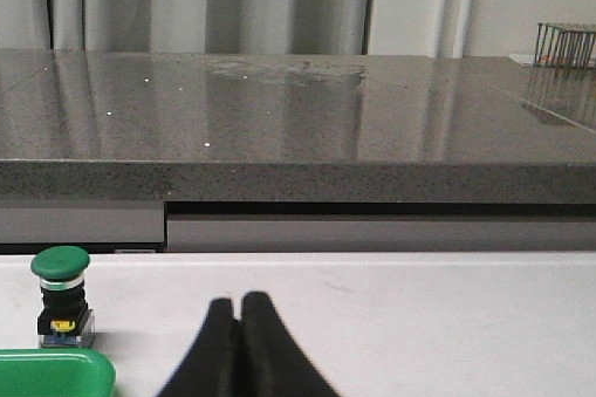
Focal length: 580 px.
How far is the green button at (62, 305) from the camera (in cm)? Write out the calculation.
Physical size ≈ 6.8 cm
Edges: (59, 246), (65, 345)
Size in the image = √((65 - 59)² + (345 - 246)²) = 99 px
Distance from the camera = focal length × physical size / size in the image = 580 × 6.8 / 99 = 39.8 cm
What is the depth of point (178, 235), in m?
0.567
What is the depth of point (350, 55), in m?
1.095
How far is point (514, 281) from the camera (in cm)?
53.4
